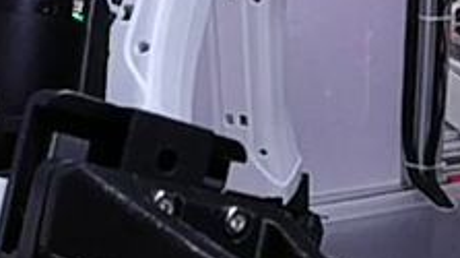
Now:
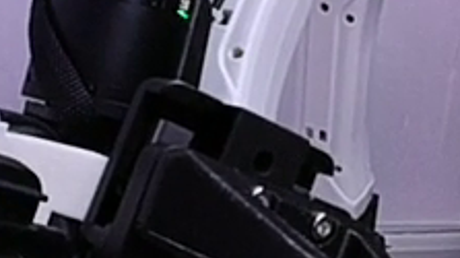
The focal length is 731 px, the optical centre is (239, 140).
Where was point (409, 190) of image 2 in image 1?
[340, 158]
